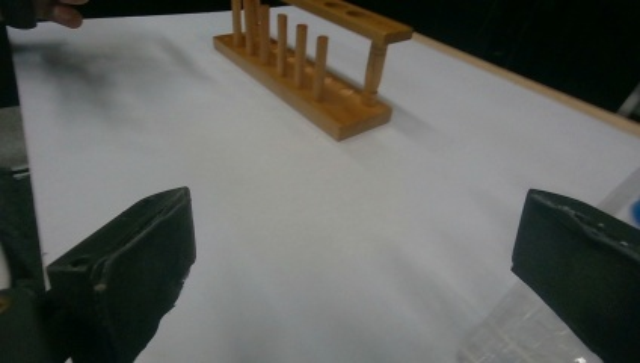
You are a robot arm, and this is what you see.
As for point [473, 15] and point [584, 244], the farther away is point [473, 15].
Point [590, 338] has a depth from the camera of 6.6 cm.
distance from point [495, 304] to point [180, 177] is roughly 21.0 cm
Seen from the camera, point [347, 99] lies at a depth of 31.1 cm.
Point [495, 304] sits 17.6 cm from the camera.
In camera coordinates, point [231, 227] has a depth of 19.9 cm.
In this image, the depth of point [180, 177] is roughly 22.8 cm.
A string stretched from point [584, 244] to point [347, 99] would measure 26.3 cm.
